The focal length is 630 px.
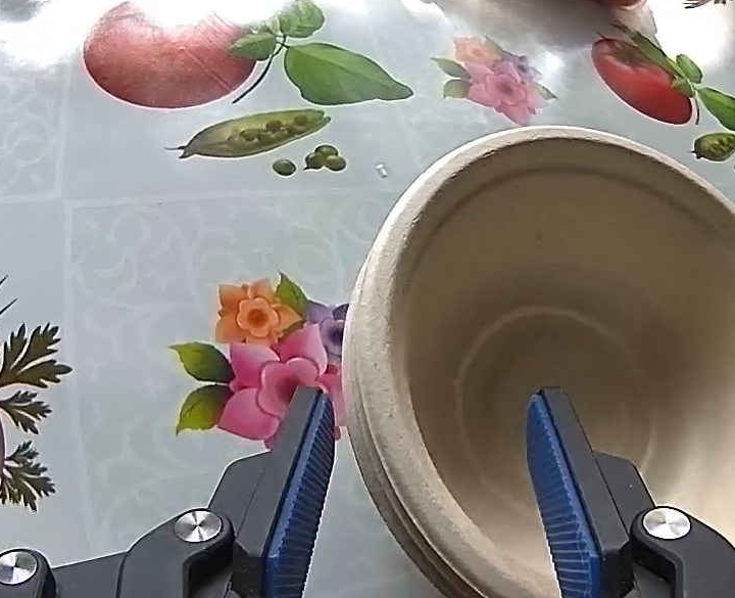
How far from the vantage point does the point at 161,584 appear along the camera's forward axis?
73mm

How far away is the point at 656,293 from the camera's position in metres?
0.18

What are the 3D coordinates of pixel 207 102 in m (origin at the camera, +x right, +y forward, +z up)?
(-0.059, 0.214, 0.069)

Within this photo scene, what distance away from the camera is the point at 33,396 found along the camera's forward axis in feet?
0.49

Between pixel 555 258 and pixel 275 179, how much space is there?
0.10 metres

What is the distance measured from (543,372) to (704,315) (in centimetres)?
5.3

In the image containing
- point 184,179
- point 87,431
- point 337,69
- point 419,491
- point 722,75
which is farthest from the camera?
point 722,75

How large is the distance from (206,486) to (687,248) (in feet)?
0.49

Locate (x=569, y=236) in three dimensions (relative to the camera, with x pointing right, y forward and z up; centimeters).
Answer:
(5.8, 17.3, 1.8)

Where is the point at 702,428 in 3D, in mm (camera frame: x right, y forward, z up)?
(100, 167, -41)

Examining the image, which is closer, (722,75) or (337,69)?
(337,69)

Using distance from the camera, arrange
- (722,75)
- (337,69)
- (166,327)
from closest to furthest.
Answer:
1. (166,327)
2. (337,69)
3. (722,75)

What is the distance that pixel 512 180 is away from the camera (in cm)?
15.9

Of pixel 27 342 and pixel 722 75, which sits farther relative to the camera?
pixel 722 75

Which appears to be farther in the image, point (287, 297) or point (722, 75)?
point (722, 75)

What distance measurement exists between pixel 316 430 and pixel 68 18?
0.20m

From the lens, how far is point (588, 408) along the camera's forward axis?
7.07 inches

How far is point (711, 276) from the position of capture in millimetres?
167

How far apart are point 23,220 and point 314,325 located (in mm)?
97

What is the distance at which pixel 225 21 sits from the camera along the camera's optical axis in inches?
9.34

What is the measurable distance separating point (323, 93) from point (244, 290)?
92mm

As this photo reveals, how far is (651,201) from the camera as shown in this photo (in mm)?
167

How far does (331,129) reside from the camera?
22.4 centimetres
